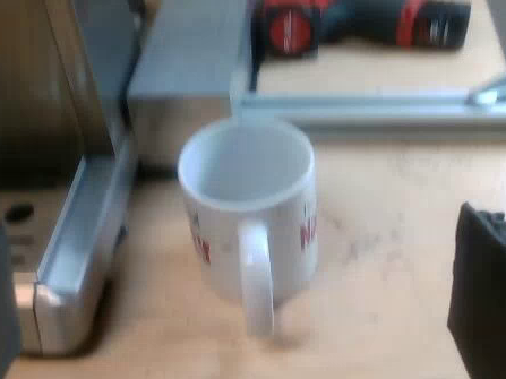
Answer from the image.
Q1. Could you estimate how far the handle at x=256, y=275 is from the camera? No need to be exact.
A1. ~14 inches.

